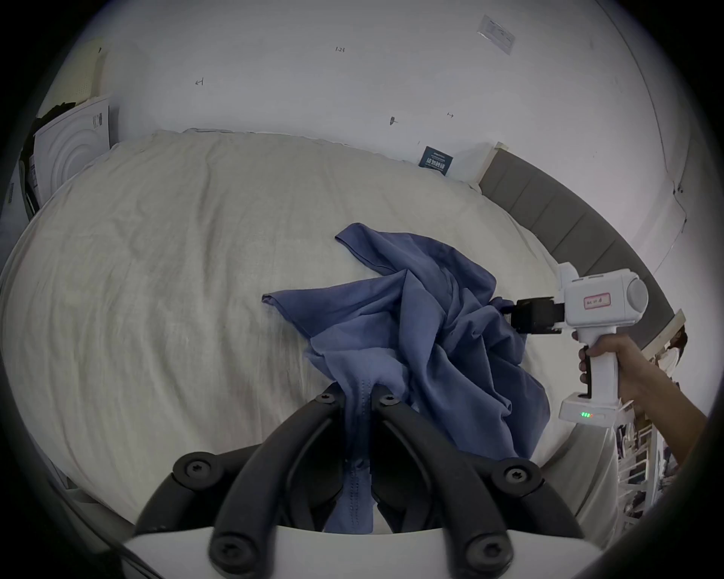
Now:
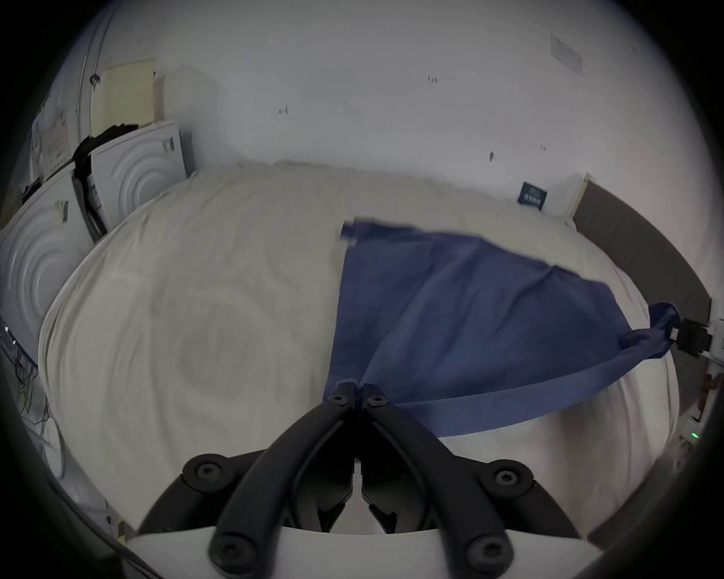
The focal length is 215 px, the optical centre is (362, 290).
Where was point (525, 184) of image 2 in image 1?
[428, 149]
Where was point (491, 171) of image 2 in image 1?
[390, 135]
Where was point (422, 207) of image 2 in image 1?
[287, 158]
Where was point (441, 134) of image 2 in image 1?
[341, 100]
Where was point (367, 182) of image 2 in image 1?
[252, 142]
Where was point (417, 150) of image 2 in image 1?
[316, 115]
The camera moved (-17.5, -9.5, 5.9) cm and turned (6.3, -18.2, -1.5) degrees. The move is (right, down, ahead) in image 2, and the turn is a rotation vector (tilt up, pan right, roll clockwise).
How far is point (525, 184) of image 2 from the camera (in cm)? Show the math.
Same point in image 1: (428, 149)
Lens distortion: too large to triangulate
Depth ≈ 80.0 cm
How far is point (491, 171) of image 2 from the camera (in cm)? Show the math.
Same point in image 1: (390, 135)
Lens distortion: too large to triangulate
Depth ≈ 80.6 cm
